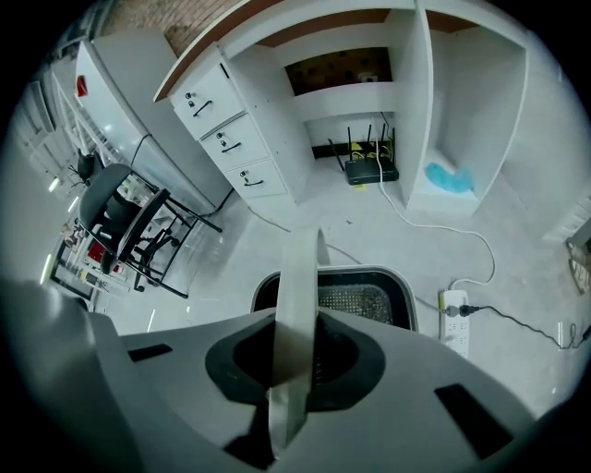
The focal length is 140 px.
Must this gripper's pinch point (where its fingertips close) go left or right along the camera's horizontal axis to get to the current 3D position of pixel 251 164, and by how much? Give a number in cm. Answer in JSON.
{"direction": "left", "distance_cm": 19.1}

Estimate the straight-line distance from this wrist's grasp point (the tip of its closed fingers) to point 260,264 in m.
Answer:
0.495

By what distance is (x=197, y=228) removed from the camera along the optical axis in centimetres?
95.3

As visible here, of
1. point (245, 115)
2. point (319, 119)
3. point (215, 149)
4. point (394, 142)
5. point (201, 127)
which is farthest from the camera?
point (319, 119)

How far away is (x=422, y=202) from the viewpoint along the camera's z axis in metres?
0.435

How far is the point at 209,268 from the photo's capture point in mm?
667

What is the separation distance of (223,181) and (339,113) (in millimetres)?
900

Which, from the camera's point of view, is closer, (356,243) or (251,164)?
(356,243)

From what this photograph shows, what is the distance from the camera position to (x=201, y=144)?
0.477 metres

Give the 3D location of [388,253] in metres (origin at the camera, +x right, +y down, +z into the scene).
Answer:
(0.310, 0.053, 0.427)

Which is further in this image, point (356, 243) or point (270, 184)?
point (270, 184)

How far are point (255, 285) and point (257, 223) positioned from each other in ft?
1.117

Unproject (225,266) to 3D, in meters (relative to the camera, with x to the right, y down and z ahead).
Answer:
(-0.358, 0.141, 0.632)

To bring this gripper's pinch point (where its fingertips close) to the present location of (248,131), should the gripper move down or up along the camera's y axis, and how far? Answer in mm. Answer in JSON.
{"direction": "up", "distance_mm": 430}

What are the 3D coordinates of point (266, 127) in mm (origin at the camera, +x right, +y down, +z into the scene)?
(-115, -402, 417)

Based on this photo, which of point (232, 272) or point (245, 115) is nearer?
point (245, 115)

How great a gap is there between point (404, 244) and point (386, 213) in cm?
15.0

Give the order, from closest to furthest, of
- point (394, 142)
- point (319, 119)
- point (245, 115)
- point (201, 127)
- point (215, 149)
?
point (245, 115) → point (201, 127) → point (215, 149) → point (394, 142) → point (319, 119)

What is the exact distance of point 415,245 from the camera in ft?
1.327

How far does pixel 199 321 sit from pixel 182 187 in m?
0.792

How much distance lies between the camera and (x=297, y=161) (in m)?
0.662

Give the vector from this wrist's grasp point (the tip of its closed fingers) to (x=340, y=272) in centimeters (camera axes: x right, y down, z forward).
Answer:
(8.4, 1.1, 13.8)

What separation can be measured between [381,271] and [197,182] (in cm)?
104.3

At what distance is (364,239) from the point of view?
485mm

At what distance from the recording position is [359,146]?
2.454 ft

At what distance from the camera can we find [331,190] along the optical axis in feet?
2.231

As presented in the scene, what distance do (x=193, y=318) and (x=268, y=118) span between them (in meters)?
0.936
